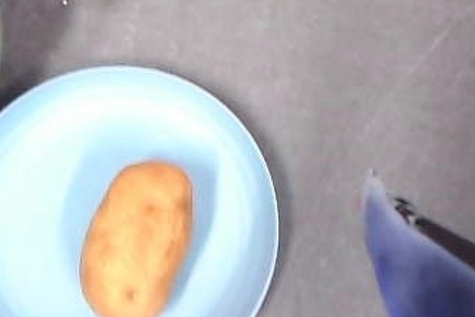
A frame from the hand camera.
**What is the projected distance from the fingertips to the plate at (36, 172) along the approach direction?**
25.7 centimetres

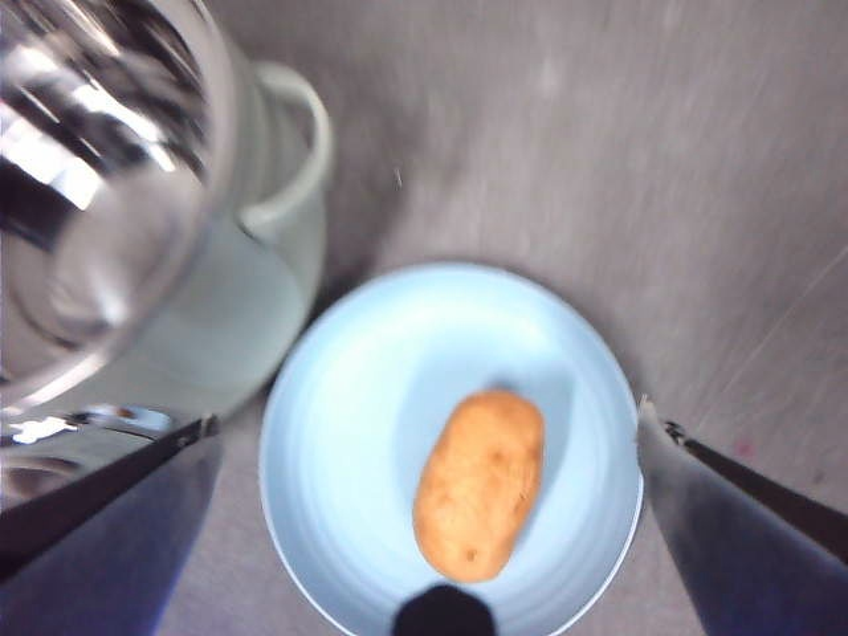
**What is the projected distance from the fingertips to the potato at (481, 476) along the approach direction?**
11.5 centimetres

